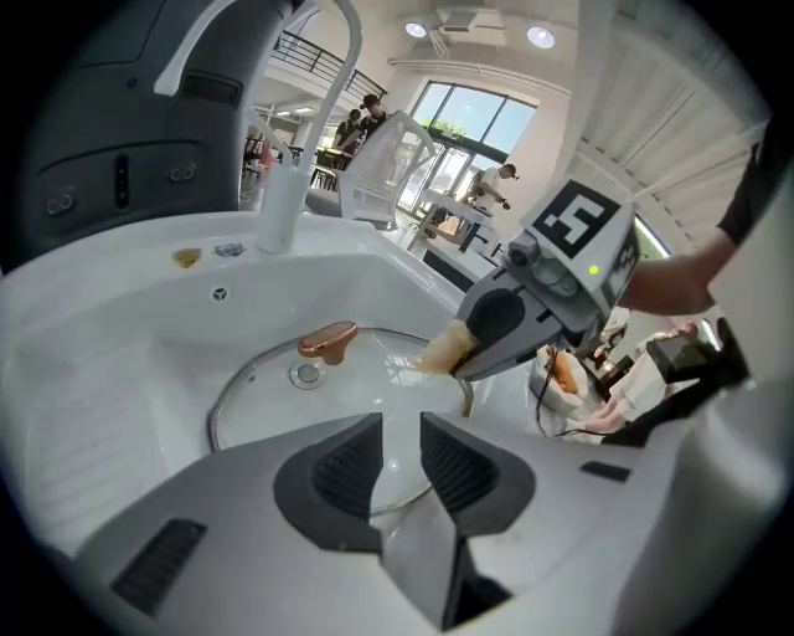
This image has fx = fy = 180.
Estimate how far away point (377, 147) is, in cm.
61.9
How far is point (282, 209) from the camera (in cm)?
19.5
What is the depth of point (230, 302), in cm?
19.6
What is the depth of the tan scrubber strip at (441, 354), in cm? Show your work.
Actual size ≈ 5.1 cm
Edges: (425, 371), (467, 329)
Size in pixels = sqrt((467 - 425)^2 + (371 - 329)^2) = 59 px
Depth = focal length * actual size / size in pixels = 180 * 5.1 / 59 = 15.6 cm
